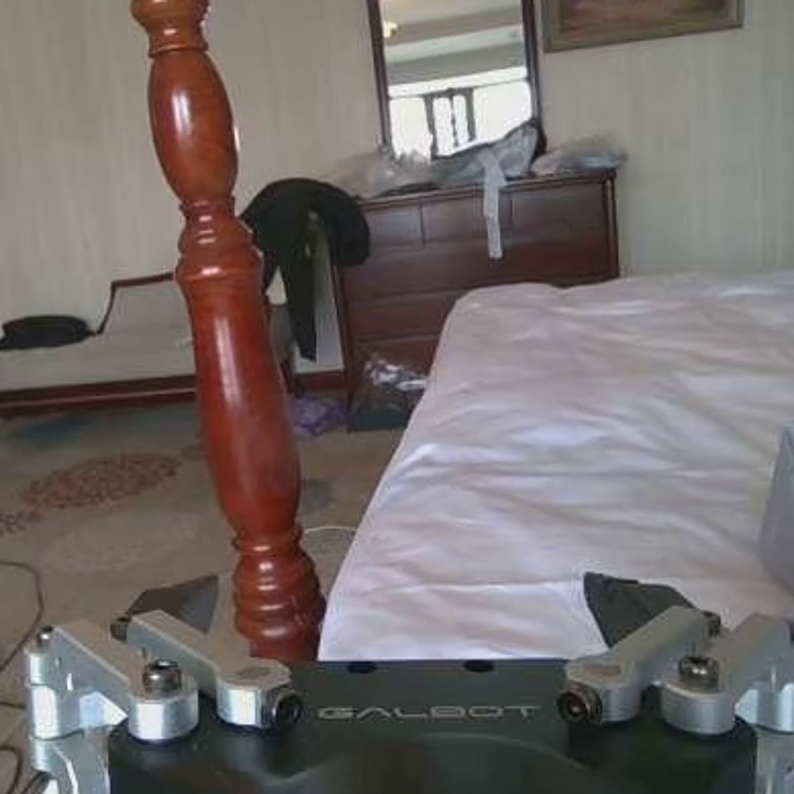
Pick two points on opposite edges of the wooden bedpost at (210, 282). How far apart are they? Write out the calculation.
Physical size ≈ 7.7 cm
Endpoints: (183, 287), (259, 274)
Size in the image = √((259 − 183)² + (287 − 274)²) = 77 px
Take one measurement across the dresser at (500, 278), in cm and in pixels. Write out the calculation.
Physical size ≈ 114.2 cm
Endpoints: (338, 299), (617, 264)
Size in the image = √((617 − 338)² + (299 − 264)²) = 281 px
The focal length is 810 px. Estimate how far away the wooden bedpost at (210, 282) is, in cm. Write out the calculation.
Depth = focal length × physical size / size in the image = 810 × 7.7 / 77 = 81.0 cm
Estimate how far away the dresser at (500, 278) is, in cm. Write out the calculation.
Depth = focal length × physical size / size in the image = 810 × 114.2 / 281 = 329.2 cm
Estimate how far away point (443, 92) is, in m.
3.53
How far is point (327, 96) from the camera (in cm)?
366.7
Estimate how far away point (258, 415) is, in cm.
82.2
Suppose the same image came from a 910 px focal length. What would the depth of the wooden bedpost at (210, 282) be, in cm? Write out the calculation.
Depth = focal length × physical size / size in the image = 910 × 7.7 / 77 = 91.0 cm
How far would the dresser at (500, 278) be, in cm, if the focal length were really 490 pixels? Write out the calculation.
Depth = focal length × physical size / size in the image = 490 × 114.2 / 281 = 199.1 cm
